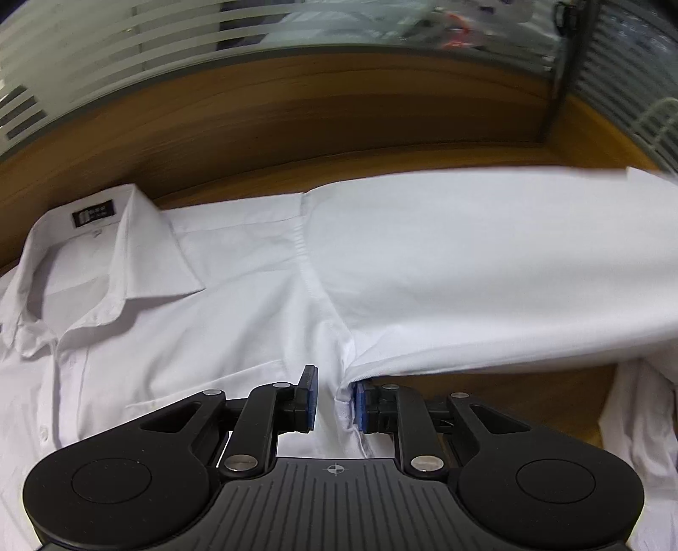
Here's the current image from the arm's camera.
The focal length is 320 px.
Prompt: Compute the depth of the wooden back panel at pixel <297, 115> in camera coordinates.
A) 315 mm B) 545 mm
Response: A

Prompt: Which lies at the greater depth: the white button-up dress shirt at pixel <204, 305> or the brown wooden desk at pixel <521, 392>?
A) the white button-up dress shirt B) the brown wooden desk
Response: A

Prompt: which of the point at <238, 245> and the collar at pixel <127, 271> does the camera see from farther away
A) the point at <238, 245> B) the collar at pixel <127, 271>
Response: A

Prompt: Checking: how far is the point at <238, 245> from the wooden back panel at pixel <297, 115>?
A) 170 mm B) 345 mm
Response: A

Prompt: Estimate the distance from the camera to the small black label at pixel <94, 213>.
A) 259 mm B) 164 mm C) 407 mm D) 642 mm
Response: A

